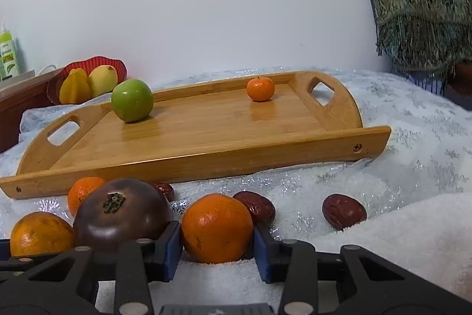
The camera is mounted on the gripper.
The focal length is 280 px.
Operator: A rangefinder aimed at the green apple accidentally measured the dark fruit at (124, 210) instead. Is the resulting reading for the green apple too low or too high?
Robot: too low
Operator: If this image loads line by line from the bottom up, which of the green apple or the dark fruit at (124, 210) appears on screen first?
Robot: the dark fruit
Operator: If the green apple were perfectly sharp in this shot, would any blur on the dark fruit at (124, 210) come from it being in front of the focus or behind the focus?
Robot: in front of the focus
